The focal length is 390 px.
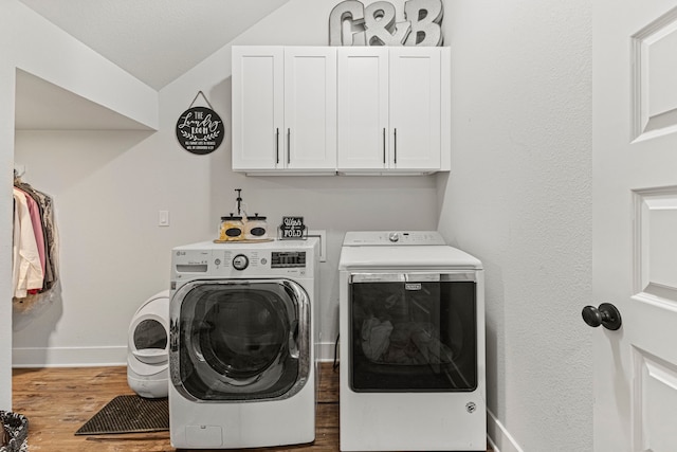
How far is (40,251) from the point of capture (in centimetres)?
259

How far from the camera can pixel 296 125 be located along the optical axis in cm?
241

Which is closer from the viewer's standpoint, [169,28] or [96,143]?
[169,28]

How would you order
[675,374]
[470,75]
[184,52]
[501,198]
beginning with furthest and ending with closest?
[184,52] > [470,75] > [501,198] > [675,374]

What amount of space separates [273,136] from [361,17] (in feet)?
3.38

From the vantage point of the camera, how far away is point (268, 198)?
9.25 ft

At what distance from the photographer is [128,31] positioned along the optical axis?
2152 millimetres

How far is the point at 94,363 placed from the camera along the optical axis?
111 inches

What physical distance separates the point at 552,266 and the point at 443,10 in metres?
1.98

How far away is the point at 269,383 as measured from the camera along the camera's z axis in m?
1.84

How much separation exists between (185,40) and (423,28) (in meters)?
1.53

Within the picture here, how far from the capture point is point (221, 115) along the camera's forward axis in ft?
9.21

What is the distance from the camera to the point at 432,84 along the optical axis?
241 cm

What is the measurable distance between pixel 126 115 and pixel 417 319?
2.09 meters

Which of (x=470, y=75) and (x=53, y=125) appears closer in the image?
(x=470, y=75)

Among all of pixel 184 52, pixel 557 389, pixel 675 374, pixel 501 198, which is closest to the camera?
pixel 675 374

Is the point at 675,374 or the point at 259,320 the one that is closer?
the point at 675,374

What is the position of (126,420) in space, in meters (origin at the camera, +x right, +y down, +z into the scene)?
(-1.10, 1.01, 2.04)

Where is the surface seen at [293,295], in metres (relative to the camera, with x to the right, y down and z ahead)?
(-0.21, 0.33, 1.83)

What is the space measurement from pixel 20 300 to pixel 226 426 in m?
1.88

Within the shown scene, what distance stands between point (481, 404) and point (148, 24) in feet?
8.53

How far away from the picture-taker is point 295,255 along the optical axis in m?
1.84

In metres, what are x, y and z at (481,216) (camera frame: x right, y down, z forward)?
(0.71, -0.05, 1.94)
